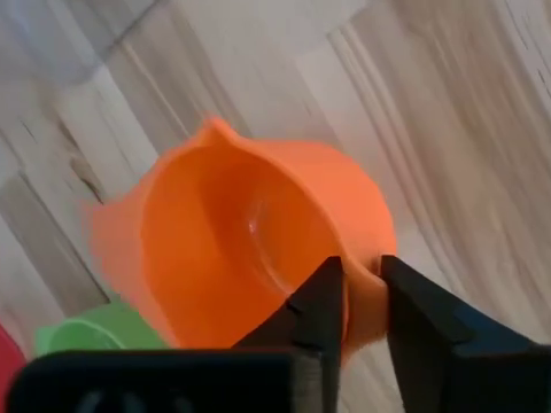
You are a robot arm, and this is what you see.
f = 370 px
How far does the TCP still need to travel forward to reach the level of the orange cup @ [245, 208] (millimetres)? 53 mm
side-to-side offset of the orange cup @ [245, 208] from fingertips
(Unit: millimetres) 47 mm left
